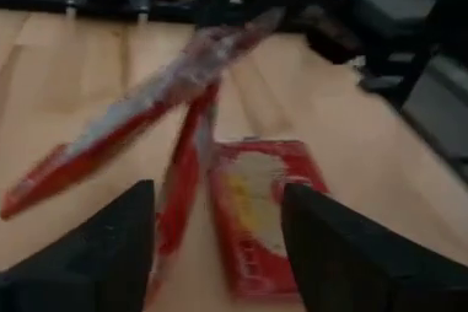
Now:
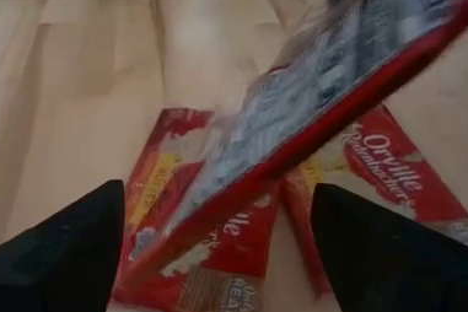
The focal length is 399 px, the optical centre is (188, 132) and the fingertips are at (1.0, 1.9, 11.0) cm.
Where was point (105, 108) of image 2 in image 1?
[67, 124]
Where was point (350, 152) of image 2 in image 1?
[276, 187]
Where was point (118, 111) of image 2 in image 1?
[79, 128]
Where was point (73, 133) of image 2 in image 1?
[34, 142]
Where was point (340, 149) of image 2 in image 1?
[268, 183]
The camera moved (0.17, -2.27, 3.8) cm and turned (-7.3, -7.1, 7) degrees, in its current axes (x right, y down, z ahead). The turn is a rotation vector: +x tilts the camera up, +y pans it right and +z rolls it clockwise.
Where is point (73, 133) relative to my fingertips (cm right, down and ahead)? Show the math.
Same point in image 1: (34, 142)
Lens distortion: small
Without the rotation = (34, 142) rotated by (7.3, 7.1, -7) degrees = (87, 107)
Disparity in y = 107 - 133 = -26 px
Pixels from centre = 107 - 132 = -25 px
Depth = (focal length · move down - pixels from centre · move ahead) / disparity = (399 · (-2.27) - (-25) · 3.8) / (-26) = (-905.73 - (-95)) / (-26) = -810.73 / (-26) = 31.2 cm
Right of the camera = (x - centre x) · depth / focal length = (73 - 188) · 31.2 / 399 = -9.0 cm
Down from the camera = (y - centre y) · depth / focal length = (133 - 132) · 31.2 / 399 = 0.1 cm
From the fingertips = (right, down, depth) - fingertips = (-9.0, 0.1, 31.2) - (1.0, 1.9, 11.0) = (-10.0, -1.8, 20.2) cm
Is that point where the fingertips would close? no
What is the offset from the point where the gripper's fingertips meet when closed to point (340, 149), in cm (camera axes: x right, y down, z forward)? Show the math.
Same point in image 1: (268, 183)
Lens distortion: small
Without the rotation = (268, 183) rotated by (7.3, 7.1, -7) degrees = (323, 119)
Disparity in y = 119 - 149 = -30 px
Pixels from centre = 119 - 132 = -13 px
Depth = (focal length · move down - pixels from centre · move ahead) / disparity = (399 · (-2.27) - (-13) · 3.8) / (-30) = (-905.73 - (-49.4)) / (-30) = -856.33 / (-30) = 28.5 cm
Right of the camera = (x - centre x) · depth / focal length = (340 - 188) · 28.5 / 399 = 10.9 cm
Down from the camera = (y - centre y) · depth / focal length = (149 - 132) · 28.5 / 399 = 1.2 cm
From the fingertips = (right, down, depth) - fingertips = (10.9, 1.2, 28.5) - (1.0, 1.9, 11.0) = (9.9, -0.7, 17.5) cm
Is that point where the fingertips would close? no
